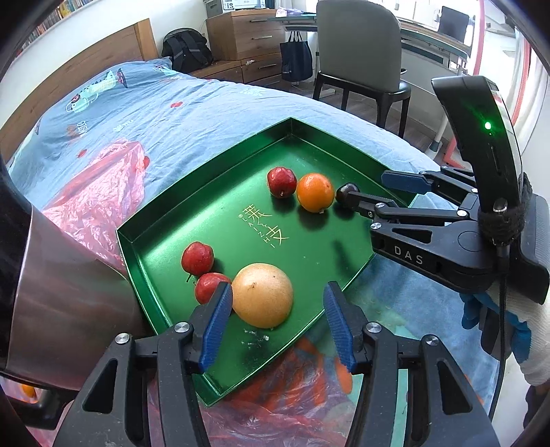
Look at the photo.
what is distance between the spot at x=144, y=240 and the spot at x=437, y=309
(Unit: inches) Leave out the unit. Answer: 13.3
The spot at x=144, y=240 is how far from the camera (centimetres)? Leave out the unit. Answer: 22.6
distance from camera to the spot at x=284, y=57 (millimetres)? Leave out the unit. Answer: 1093
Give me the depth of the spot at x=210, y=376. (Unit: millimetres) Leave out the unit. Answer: 147
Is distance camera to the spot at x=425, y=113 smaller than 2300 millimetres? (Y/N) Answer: Y
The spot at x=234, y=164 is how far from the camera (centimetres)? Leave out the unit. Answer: 27.8
